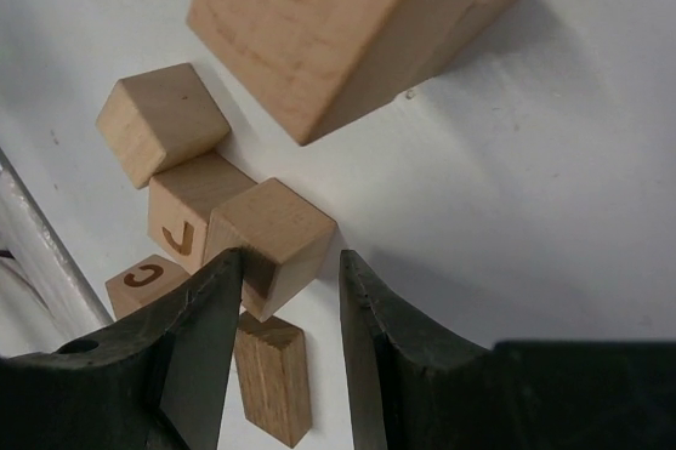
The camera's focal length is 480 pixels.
**Verify: width of the plain block near (160, 119) > 1 inch? Reply YES or NO.**
YES

**The plain block near (160, 119) to the lettered block near (185, 192), how far? Use inches. A rough figure will do. Digits only.**
1

**Distance of the plain block near (160, 119) from the lens? Use inches. A rough figure will do. Digits only.**
6

